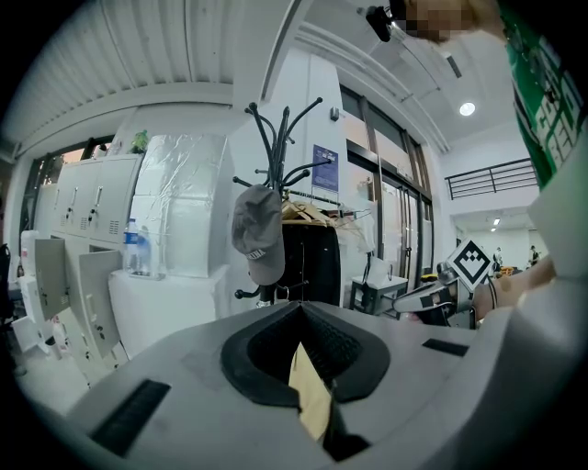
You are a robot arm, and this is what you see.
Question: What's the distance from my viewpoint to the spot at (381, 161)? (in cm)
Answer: About 200.3 cm.

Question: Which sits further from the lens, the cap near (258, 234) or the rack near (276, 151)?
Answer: The rack.

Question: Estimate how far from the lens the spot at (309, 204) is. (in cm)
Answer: About 95.0 cm.

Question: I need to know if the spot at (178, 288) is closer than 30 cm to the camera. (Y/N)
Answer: N.

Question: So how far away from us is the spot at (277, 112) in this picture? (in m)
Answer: About 1.113 m.

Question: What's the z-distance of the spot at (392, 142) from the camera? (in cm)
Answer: About 244.2 cm.

